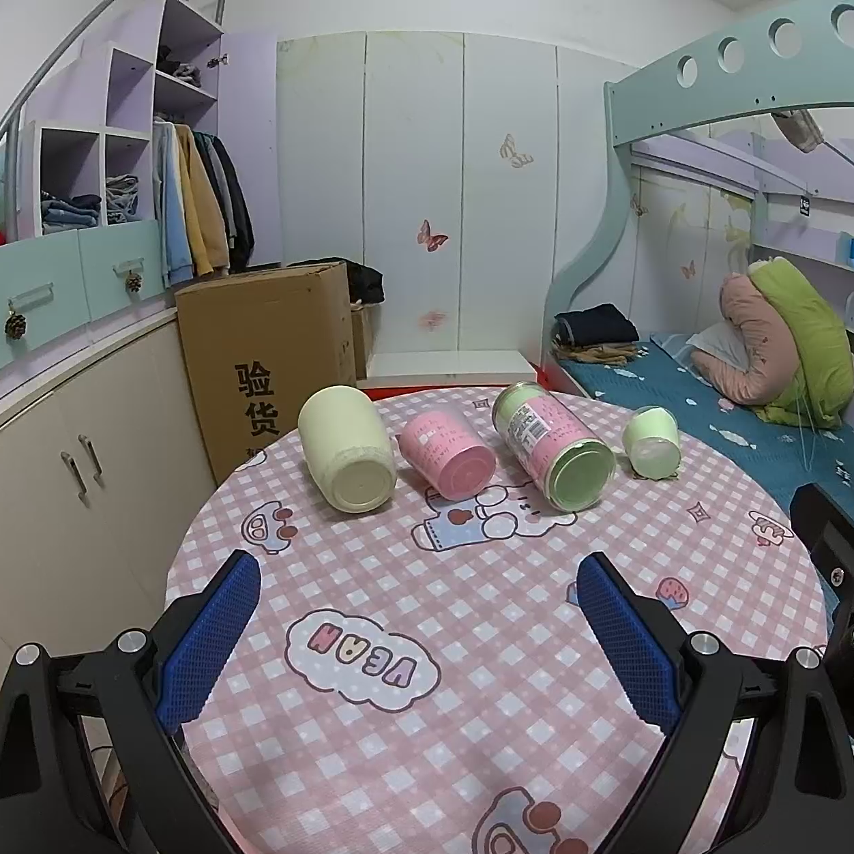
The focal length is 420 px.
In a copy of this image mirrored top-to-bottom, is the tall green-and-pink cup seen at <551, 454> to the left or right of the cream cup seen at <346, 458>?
Right.
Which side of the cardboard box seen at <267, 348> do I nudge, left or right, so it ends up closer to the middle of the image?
Left.
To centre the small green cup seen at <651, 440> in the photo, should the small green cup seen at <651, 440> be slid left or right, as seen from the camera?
Left.
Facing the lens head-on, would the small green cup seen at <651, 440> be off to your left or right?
Left.
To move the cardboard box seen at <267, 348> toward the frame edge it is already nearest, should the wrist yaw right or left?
Right.
